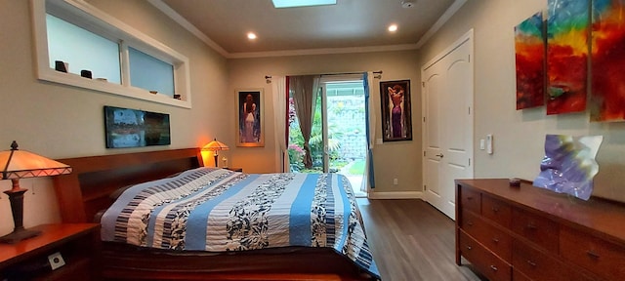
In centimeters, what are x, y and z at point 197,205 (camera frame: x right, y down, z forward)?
(-87, 49, 210)

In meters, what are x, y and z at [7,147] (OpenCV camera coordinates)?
(-1.80, 0.04, 1.64)

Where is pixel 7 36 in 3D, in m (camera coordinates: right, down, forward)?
(-1.82, -0.62, 1.66)

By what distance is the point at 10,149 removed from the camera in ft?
5.31

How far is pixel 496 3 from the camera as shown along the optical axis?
260cm

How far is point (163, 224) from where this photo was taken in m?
1.93

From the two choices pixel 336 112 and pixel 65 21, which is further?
pixel 336 112

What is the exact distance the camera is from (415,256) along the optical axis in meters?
2.62

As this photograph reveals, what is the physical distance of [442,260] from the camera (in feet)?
8.21

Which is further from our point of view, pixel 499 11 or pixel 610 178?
pixel 499 11

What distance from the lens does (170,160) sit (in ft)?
10.6

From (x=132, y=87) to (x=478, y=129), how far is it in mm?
3589

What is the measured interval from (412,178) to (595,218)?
12.0 ft

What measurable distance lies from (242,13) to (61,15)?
178 cm

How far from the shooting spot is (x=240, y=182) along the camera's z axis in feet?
10.1

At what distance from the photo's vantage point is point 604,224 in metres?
1.23

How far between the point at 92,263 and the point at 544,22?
3515 mm

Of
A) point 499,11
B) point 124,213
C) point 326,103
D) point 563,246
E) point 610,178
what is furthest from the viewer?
point 326,103

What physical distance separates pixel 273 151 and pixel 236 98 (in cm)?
120

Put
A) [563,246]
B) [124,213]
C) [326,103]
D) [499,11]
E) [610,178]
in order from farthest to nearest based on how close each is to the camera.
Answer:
[326,103]
[499,11]
[124,213]
[610,178]
[563,246]

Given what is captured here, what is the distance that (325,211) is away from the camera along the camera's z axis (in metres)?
1.95

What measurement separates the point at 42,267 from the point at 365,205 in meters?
3.80
